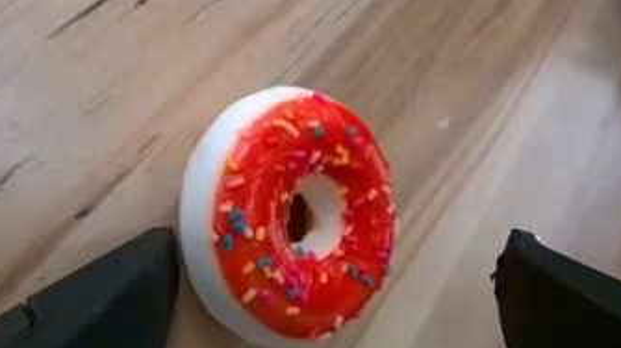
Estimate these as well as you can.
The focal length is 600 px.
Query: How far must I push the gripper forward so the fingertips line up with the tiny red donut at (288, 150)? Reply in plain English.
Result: Along where the gripper points, the separation between its tips and the tiny red donut at (288, 150) is 0.5 cm.
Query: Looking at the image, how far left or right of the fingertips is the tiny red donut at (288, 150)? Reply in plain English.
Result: The lateral offset of the tiny red donut at (288, 150) from the gripper fingertips is 1.0 cm to the left.
